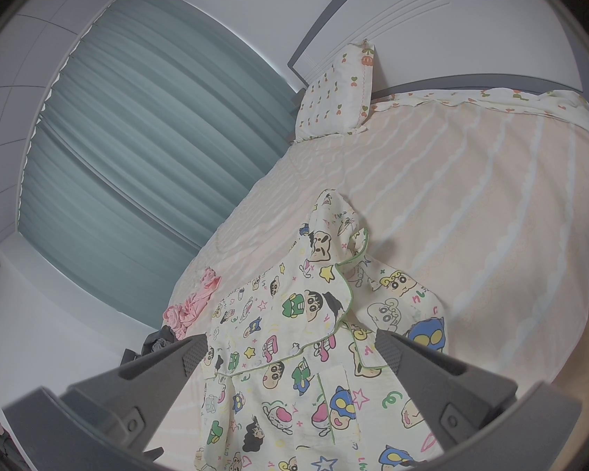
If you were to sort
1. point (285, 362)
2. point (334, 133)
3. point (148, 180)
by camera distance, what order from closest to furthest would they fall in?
point (285, 362)
point (334, 133)
point (148, 180)

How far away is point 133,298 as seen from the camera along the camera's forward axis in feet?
5.61

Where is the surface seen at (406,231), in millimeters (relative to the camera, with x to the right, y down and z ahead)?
(173, -7, 253)

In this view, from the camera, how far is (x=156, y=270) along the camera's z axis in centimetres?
164.4

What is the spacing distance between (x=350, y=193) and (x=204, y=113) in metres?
1.47

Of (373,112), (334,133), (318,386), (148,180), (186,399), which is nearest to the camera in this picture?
(318,386)

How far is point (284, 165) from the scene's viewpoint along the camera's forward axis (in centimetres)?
103.8

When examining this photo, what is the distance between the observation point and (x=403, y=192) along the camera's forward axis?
299mm

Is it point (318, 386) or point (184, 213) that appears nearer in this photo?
point (318, 386)

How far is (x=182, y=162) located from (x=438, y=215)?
5.549 ft

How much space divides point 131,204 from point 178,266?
2.631 ft

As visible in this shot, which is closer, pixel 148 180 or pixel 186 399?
pixel 186 399

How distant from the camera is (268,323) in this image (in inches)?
13.03

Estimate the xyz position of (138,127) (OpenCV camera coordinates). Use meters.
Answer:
(-1.281, -0.922, 1.055)

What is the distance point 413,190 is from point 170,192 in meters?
1.73

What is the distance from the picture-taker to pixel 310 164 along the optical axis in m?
0.70

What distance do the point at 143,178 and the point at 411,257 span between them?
1.88 meters

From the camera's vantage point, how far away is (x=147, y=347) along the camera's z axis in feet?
1.80

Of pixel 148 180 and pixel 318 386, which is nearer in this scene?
pixel 318 386

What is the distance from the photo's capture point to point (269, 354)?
10.88 inches

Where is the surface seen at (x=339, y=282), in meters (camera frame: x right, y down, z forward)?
(0.050, 0.051, 0.190)

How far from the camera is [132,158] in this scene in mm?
1142

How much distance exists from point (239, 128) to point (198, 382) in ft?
5.37
